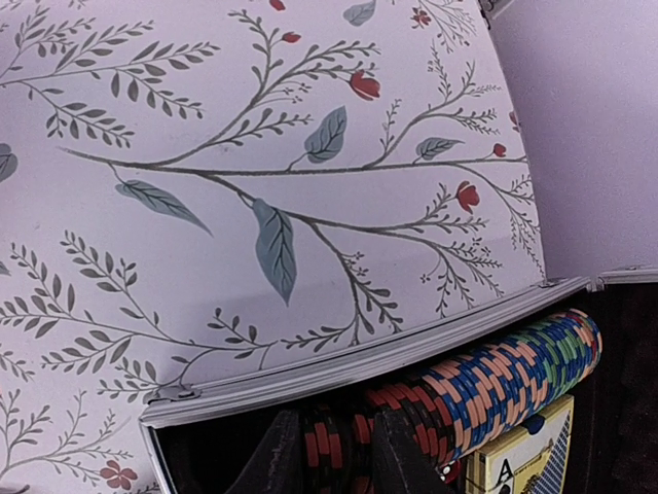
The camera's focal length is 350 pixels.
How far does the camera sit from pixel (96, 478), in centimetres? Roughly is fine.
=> Around 10 cm
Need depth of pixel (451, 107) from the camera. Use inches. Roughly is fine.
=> Around 7 in
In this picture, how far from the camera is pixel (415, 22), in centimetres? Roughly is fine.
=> Around 17 cm
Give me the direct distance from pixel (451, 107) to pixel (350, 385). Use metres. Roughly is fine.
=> Around 0.15 m
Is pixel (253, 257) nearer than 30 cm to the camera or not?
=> Yep
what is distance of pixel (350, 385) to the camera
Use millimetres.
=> Around 108 mm
